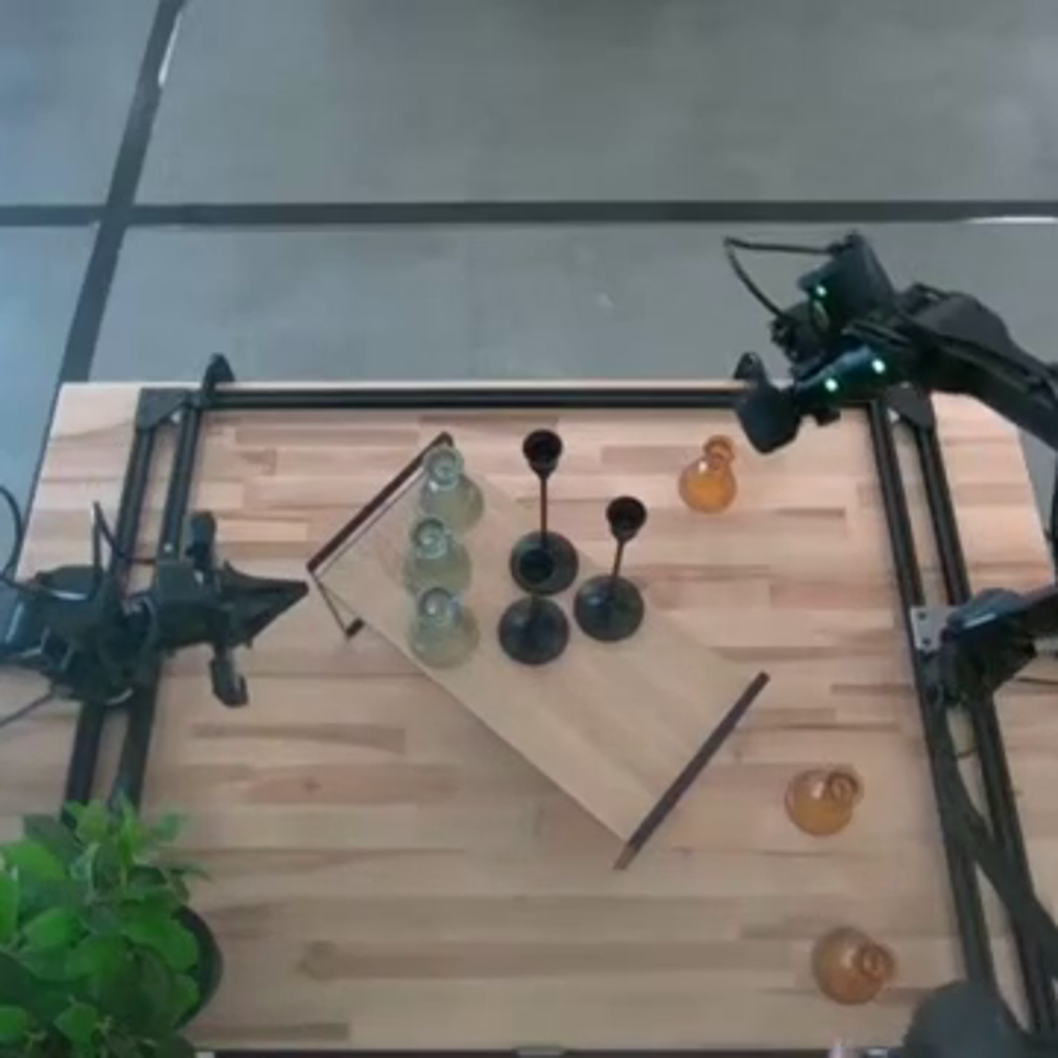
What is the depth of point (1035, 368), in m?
0.724
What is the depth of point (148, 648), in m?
0.858
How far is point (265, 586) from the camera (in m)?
0.887
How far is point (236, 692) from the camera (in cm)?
83.0
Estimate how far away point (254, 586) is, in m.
0.884
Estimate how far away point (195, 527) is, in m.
0.888
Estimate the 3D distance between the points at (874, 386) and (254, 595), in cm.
61.0
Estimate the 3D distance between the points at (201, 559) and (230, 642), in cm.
9.2
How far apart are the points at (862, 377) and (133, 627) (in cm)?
69.9
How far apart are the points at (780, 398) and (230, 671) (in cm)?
56.9
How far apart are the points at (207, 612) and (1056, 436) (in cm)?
73.5
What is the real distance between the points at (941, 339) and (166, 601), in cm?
67.6
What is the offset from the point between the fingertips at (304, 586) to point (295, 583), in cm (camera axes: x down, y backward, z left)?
-0.3, 0.6, 0.7
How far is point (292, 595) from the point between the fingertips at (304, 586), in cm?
1.6
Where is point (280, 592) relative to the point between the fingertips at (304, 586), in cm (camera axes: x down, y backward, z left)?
0.5, 1.3, 1.9
